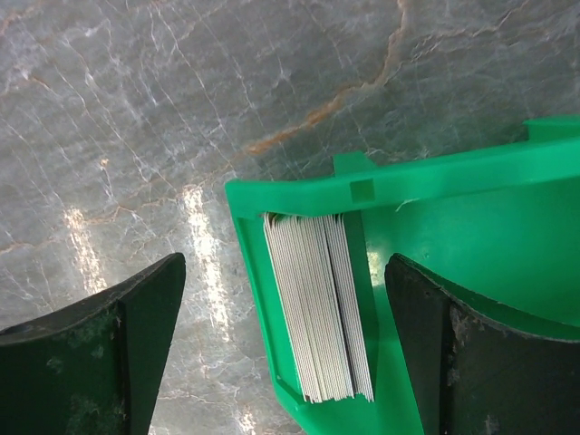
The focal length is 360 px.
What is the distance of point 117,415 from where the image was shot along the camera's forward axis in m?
0.091

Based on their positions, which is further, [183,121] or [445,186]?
[183,121]

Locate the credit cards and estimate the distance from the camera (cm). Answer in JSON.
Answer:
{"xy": [317, 309], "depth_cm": 14.3}

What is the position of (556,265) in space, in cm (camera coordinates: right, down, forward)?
(14.1, 2.5, 18.4)

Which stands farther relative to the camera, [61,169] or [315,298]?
[61,169]

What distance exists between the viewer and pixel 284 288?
141mm

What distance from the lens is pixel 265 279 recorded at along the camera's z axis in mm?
161

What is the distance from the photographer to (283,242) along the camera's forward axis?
0.448 feet

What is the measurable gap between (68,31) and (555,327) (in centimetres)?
22.9

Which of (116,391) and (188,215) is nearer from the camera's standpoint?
(116,391)

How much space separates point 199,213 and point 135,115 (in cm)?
6.1

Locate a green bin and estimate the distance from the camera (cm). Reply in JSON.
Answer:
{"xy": [435, 181], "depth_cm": 10.4}

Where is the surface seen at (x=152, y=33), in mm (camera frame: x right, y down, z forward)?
(-67, -92, 174)

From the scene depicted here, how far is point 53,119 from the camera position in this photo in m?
0.190

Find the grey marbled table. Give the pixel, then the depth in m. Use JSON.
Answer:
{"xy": [136, 109], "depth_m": 0.184}

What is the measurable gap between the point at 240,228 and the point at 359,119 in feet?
0.261

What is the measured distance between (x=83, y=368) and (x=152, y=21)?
16.2 cm

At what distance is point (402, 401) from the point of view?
17.2 centimetres

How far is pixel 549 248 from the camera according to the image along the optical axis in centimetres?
18.2

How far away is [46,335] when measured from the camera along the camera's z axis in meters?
0.070
